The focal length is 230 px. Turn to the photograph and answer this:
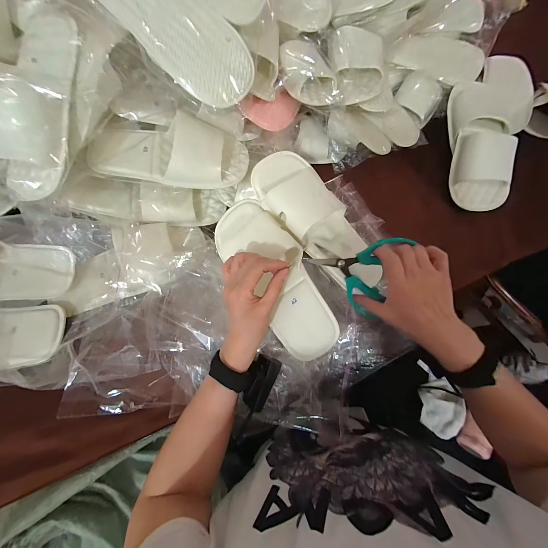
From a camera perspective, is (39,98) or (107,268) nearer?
(39,98)

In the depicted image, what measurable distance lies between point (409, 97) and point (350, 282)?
0.524 meters

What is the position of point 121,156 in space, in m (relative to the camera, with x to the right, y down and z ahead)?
(-0.229, -0.176, 0.350)

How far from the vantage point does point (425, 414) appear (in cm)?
60.6

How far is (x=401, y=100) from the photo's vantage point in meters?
0.551

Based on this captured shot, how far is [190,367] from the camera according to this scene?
0.339 meters

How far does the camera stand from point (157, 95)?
1.074ft

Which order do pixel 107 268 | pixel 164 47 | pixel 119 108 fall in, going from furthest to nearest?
pixel 107 268 > pixel 119 108 > pixel 164 47

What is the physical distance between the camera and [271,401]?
0.345 meters

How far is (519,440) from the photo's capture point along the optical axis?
0.288 m

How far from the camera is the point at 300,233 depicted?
1.168ft

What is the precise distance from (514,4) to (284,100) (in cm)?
87.0

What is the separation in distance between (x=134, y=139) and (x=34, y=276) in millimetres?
268

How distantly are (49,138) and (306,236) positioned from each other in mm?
363

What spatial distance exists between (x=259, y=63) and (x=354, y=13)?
247 millimetres

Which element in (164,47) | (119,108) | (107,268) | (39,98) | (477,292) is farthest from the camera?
(477,292)

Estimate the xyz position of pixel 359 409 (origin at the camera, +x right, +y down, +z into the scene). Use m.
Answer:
(0.175, 0.278, 0.476)

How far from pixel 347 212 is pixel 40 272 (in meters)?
0.527

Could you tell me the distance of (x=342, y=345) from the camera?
14.20 inches

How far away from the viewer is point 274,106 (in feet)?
1.335

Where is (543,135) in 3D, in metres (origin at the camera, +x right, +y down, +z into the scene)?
(0.609, -0.312, 0.525)

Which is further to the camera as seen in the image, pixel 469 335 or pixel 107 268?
pixel 107 268

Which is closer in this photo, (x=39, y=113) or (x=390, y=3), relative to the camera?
(x=39, y=113)
